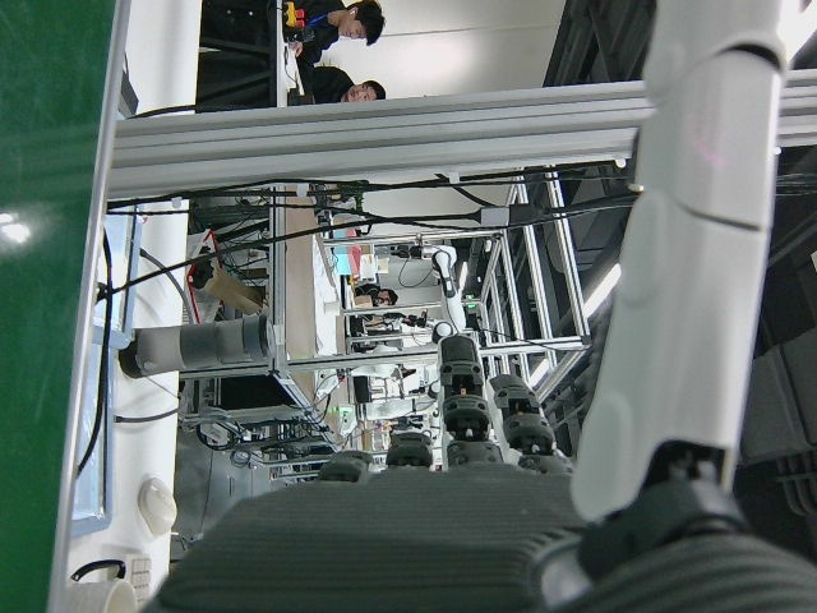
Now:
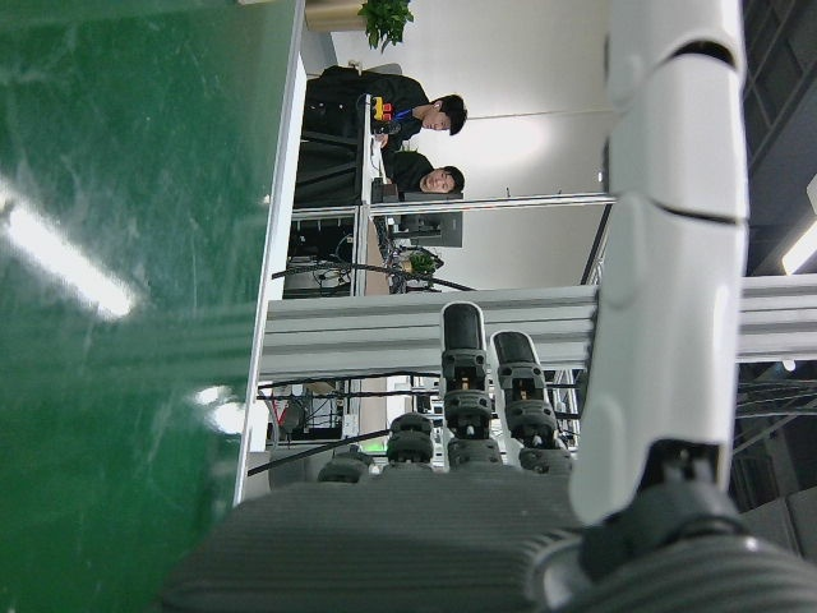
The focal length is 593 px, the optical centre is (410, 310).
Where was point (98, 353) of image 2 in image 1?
out of view
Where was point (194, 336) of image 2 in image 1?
[31, 41]
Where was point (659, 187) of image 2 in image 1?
moved
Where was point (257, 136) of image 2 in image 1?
out of view
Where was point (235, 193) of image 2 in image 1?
out of view
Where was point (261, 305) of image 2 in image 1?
[115, 69]
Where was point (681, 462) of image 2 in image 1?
on the gripper
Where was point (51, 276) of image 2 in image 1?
out of view
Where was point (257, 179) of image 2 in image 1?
out of view
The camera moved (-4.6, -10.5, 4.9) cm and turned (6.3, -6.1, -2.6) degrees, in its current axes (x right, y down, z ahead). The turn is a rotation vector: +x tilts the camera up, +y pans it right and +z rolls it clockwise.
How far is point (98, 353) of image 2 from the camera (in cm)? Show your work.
Same point in image 1: out of view, so can't triangulate
Estimated depth ≈ 16.8 cm
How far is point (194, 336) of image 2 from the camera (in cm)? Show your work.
Same point in image 1: (31, 41)
Lens distortion: small
With the camera's turn undone = (31, 41) rotated by (-6.3, 6.1, 2.6) degrees = (138, 115)
Shift in y = 115 − 336 = -221 px
Pixels from centre = 115 − 310 = -195 px
Depth = (focal length × move down − pixels from centre × move ahead) / shift = (593 × (-10.5) − (-195) × 4.9) / (-221) = (-6226.5 − (-955.5)) / (-221) = -5271 / (-221) = 23.9 cm
